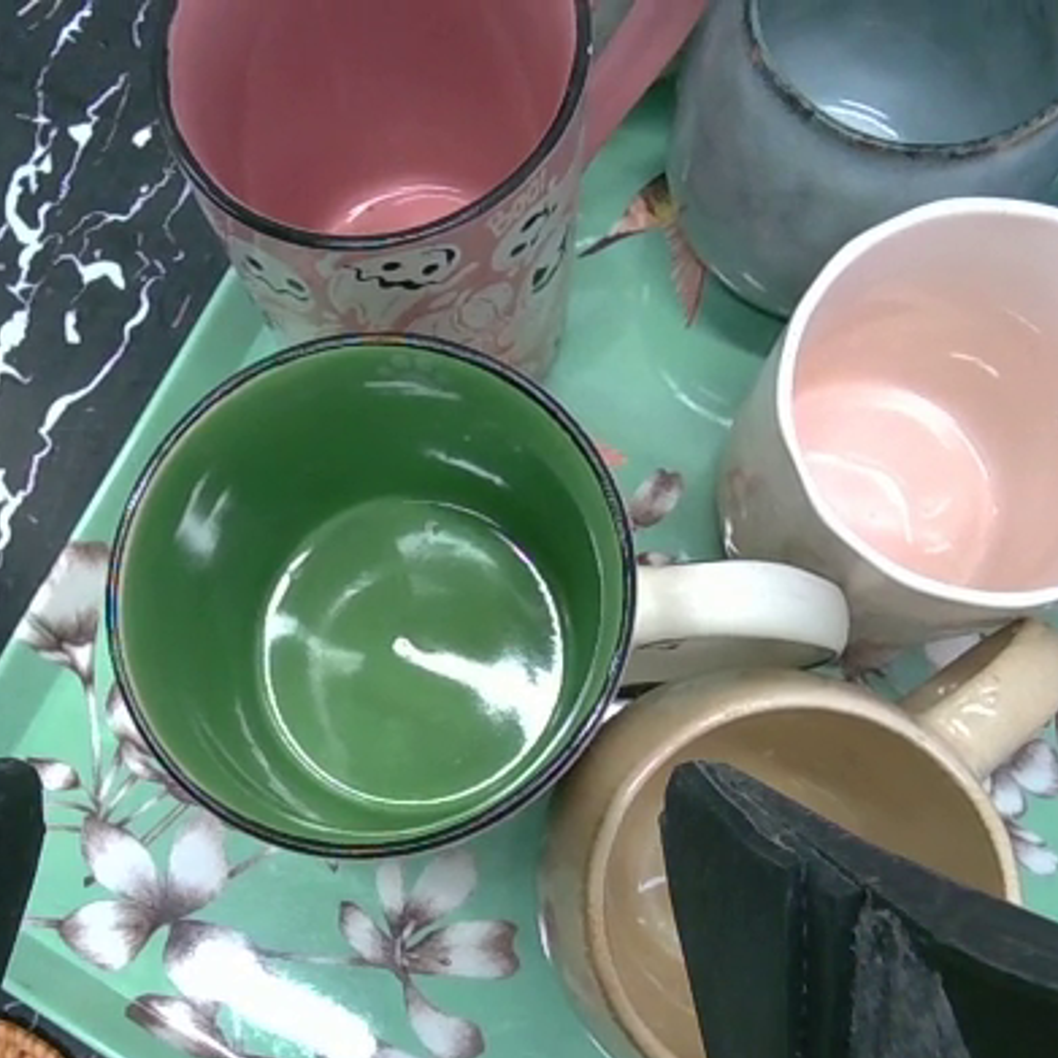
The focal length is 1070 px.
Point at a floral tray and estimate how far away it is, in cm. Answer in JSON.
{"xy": [361, 1016], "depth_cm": 30.0}
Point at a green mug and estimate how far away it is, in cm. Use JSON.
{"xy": [385, 610], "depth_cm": 30.0}
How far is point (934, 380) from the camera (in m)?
0.285
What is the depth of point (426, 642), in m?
0.298
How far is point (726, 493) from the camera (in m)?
0.282
